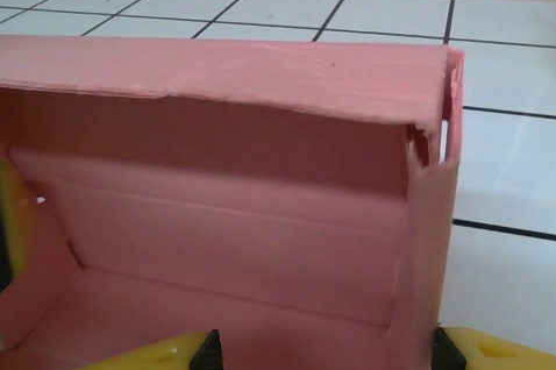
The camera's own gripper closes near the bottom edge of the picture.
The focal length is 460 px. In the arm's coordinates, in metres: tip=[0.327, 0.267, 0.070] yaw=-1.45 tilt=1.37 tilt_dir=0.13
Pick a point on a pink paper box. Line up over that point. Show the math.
Pink paper box: at (235, 237)
Spot straight below the gripper: below the image
Offset right in the image ≈ -0.031 m
Offset up in the image ≈ 0.059 m
Image right, in the arm's axes = (cos(yaw), sin(yaw)) = (cos(-1.45), sin(-1.45)) = (0.121, -0.993)
Image up, in the arm's axes = (-sin(yaw), cos(yaw)) = (0.993, 0.121)
Move = offset right * image right + offset up * image up = -0.031 * (0.121, -0.993) + 0.059 * (0.993, 0.121) = (0.055, 0.038) m
New position = tip + move = (0.327, 0.267) + (0.055, 0.038) = (0.382, 0.305) m
Distance to move = sqrt(0.055^2 + 0.038^2) = 0.067 m
Lined up before the move (within 0.02 m)? 0.067 >= 0.02, so no
